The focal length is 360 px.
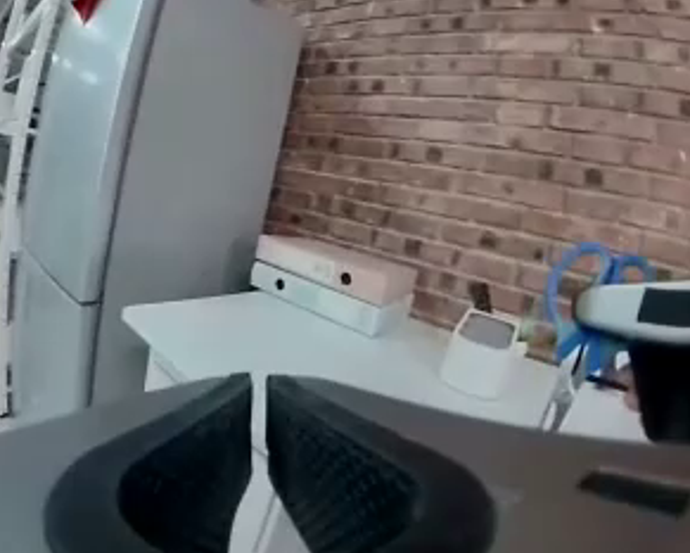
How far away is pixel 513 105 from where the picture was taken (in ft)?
2.53

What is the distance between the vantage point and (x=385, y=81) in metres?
0.90

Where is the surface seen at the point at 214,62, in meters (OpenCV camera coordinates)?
(-0.285, -0.486, 0.681)

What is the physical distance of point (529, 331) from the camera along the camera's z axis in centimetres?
75.4

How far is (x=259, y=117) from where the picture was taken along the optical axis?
87.8 cm

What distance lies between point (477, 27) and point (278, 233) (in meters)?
0.81

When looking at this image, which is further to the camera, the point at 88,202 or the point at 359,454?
the point at 88,202

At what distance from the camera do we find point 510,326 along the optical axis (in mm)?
654

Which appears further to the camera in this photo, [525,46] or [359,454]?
[525,46]

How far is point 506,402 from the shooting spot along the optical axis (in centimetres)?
57.1

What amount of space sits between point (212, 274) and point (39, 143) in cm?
61.5

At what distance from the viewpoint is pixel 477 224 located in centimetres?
84.4

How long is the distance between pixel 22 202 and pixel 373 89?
3.658 ft

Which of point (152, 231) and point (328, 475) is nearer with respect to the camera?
point (328, 475)

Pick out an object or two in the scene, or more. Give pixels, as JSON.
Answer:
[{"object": "blue handles", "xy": [589, 283]}]

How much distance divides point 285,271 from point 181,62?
0.52m

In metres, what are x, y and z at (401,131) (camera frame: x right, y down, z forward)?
(0.160, -0.371, 0.900)

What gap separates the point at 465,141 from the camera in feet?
2.73
